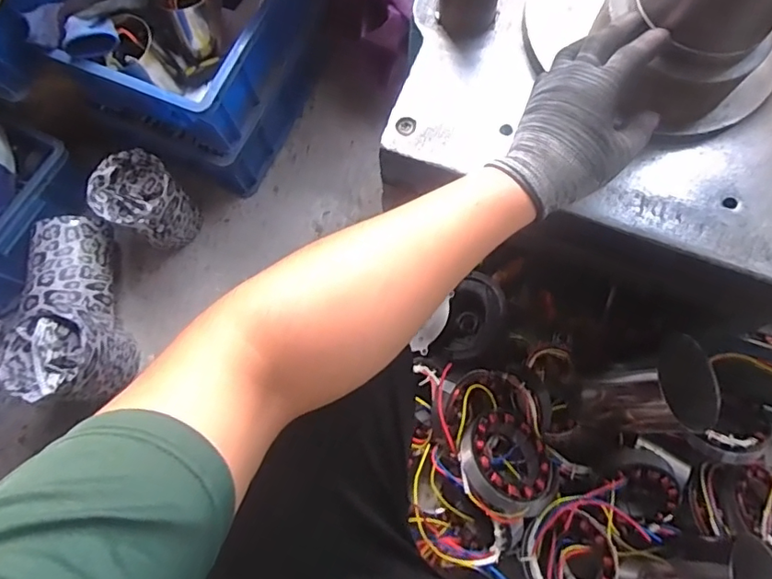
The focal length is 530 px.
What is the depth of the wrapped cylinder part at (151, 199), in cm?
89.8
